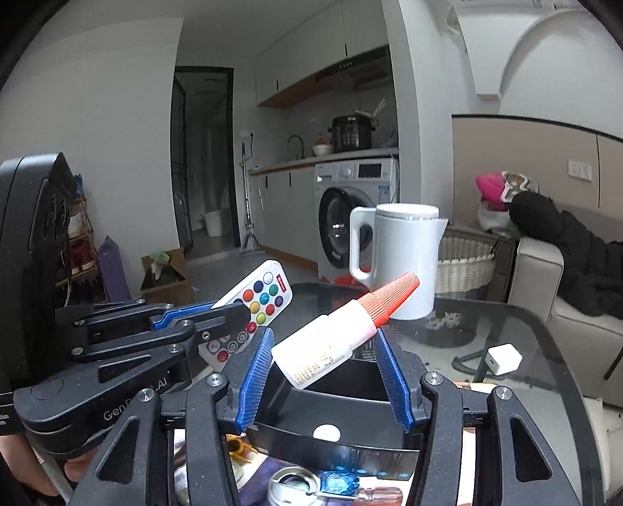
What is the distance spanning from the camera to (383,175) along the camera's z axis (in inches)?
47.19

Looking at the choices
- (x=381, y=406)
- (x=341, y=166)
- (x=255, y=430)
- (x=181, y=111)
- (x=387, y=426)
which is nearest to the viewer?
(x=255, y=430)

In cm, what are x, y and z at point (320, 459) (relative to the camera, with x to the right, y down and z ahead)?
(0.6, 18.9, 16.9)

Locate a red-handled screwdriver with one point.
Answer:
[373, 497]

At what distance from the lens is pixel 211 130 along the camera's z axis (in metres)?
2.918

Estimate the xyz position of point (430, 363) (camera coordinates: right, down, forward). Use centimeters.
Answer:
(18.9, 17.4, 33.2)

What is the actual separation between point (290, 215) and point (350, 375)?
1.891m

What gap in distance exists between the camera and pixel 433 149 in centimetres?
113.0

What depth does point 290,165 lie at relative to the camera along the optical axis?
191.9cm

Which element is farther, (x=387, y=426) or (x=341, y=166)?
(x=341, y=166)

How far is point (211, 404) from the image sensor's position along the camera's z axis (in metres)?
0.059

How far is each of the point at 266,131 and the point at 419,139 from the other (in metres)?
1.983

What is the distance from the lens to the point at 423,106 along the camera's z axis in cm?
101.0

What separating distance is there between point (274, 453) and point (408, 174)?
4.014 feet

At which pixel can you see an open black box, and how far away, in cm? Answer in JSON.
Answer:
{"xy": [352, 395], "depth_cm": 27.2}

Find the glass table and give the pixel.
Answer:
[514, 326]

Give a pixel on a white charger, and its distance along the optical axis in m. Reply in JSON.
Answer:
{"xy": [503, 358], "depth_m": 0.273}

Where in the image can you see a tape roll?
(290, 489)

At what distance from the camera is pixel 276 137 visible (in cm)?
260.0

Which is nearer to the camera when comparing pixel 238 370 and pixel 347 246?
pixel 238 370

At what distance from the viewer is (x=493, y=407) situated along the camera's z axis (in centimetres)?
4.8

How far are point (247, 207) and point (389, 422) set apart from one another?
2555mm

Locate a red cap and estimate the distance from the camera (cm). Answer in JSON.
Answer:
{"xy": [391, 301], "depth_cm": 11.6}
